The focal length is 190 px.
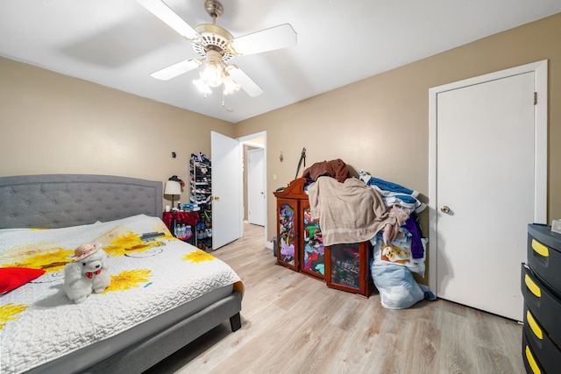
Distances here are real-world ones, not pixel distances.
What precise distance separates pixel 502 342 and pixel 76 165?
4.34 m

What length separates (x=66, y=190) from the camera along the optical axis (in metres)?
2.08

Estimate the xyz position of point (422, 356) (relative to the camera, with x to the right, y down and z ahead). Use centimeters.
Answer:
(96, 114, 125)

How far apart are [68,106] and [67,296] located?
226 cm

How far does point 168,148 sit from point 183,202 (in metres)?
0.90

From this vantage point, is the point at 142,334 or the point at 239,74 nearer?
the point at 142,334

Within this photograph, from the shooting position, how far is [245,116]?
11.3 ft

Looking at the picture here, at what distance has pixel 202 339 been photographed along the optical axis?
1.42 meters

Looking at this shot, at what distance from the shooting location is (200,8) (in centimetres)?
130

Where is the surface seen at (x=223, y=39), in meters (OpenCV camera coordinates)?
(-0.39, -0.99, 1.24)

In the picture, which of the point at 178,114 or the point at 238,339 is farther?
the point at 178,114

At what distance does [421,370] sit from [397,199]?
121 centimetres

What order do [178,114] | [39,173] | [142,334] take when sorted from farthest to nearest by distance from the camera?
1. [178,114]
2. [39,173]
3. [142,334]

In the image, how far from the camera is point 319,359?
1.24 metres

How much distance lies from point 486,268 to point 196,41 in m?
2.96

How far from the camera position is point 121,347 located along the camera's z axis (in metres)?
0.98

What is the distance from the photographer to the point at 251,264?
2682mm

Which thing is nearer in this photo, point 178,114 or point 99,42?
point 99,42

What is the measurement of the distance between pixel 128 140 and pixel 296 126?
7.84ft

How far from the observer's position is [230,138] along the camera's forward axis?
3465 mm

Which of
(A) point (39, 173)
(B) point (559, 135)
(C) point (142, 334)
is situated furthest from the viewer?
(A) point (39, 173)

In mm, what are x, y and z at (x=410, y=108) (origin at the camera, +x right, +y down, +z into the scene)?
(1370, -830, 1949)

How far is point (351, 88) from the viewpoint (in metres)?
2.34
